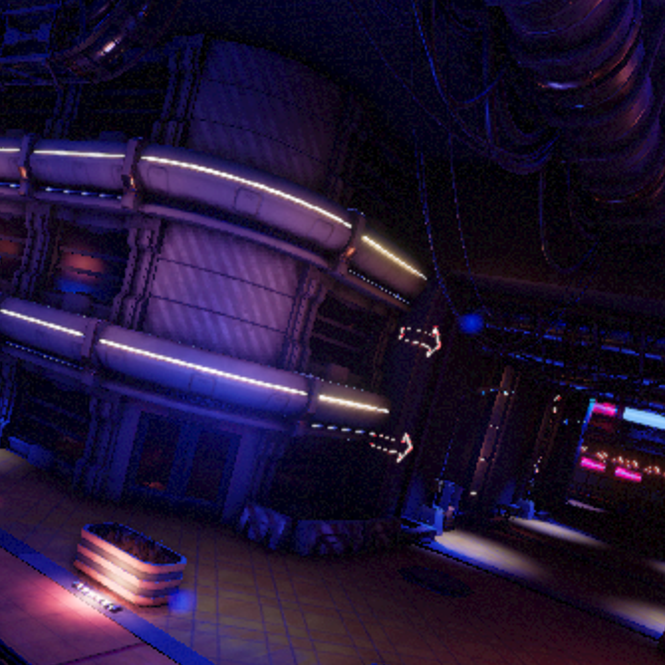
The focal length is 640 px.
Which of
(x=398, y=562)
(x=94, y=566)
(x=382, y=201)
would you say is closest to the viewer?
(x=94, y=566)

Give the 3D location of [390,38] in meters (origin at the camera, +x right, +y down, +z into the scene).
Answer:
(1.35, -6.56, 16.01)

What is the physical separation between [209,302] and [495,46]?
913 cm

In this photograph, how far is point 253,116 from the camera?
17.5 metres

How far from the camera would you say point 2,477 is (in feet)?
55.1

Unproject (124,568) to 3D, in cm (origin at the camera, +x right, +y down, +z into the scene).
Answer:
(-378, 430, 1102)

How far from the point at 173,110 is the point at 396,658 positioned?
14.8 m

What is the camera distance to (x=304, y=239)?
1751cm

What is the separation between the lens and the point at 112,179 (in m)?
17.8

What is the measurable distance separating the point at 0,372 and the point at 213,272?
8466 mm

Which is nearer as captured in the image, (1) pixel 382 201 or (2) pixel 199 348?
(2) pixel 199 348

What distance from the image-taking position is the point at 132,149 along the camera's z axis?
17.2m

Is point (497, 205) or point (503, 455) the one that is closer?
point (497, 205)

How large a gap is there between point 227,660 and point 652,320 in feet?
56.0

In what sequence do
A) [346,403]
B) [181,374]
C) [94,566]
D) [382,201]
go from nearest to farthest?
[94,566]
[181,374]
[346,403]
[382,201]

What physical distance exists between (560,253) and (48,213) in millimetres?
15510

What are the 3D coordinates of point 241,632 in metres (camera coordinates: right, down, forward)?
(-1.65, 5.41, 10.74)

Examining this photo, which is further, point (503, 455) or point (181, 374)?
point (503, 455)

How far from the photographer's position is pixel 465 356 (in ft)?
85.9

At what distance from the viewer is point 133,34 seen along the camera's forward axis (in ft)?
48.8

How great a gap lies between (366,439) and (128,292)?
8.99 meters

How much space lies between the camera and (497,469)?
32.5 m

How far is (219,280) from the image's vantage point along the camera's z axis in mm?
17236
